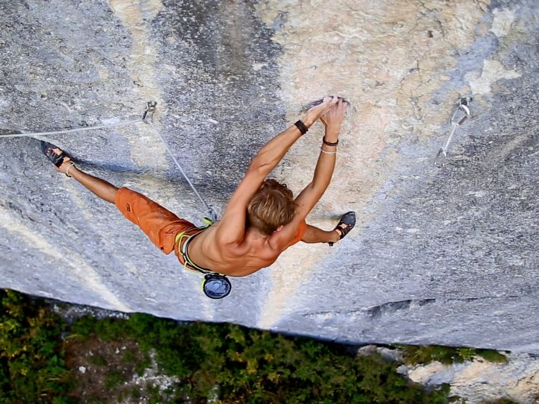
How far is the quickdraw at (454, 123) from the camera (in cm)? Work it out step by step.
Edges: (470, 96), (437, 165)
True size ≈ 25.5 cm
Size in the image = √((470 - 437)² + (165 - 96)²) = 76 px
Focal length ≈ 540 px
Depth = focal length · true size / size in the image = 540 · 25.5 / 76 = 181.2 cm
